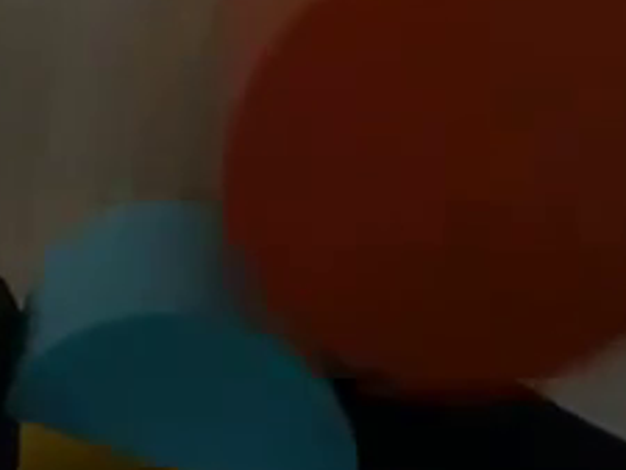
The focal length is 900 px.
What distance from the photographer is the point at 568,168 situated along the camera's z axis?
0.055 meters

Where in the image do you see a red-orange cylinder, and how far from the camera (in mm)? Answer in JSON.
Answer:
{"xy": [479, 154], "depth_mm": 55}

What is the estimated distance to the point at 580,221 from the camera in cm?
5.7

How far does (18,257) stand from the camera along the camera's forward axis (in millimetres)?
122

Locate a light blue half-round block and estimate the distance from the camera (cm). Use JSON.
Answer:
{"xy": [157, 349], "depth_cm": 8.0}

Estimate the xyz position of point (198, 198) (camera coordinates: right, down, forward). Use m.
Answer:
(-0.015, -0.005, 0.121)

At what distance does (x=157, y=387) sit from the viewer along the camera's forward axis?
0.268 feet

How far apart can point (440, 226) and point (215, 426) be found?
37 millimetres

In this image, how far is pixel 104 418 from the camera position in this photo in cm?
8.2

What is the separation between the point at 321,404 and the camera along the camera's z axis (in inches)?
3.37

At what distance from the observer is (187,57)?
114mm

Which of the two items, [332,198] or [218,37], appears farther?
[218,37]

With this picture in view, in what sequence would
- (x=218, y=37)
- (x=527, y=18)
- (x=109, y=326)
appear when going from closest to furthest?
1. (x=527, y=18)
2. (x=109, y=326)
3. (x=218, y=37)

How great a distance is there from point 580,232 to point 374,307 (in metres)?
0.013

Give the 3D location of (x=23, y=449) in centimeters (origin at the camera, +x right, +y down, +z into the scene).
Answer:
(-3.1, 2.3, 9.3)

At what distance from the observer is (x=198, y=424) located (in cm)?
8.4

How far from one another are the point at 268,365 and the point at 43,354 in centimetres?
2.0
